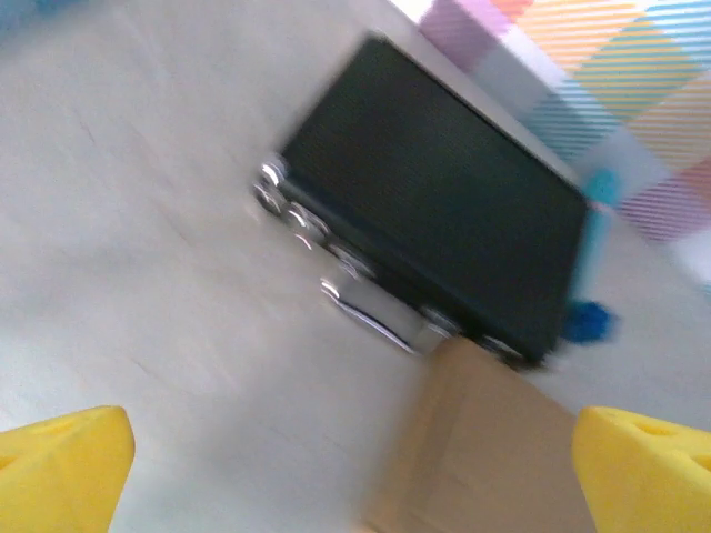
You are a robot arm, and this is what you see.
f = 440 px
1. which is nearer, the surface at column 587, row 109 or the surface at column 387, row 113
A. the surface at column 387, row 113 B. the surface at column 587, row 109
A.
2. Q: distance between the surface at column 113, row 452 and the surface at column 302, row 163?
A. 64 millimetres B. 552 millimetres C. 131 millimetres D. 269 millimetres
D.
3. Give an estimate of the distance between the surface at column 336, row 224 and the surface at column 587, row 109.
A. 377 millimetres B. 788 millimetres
A.
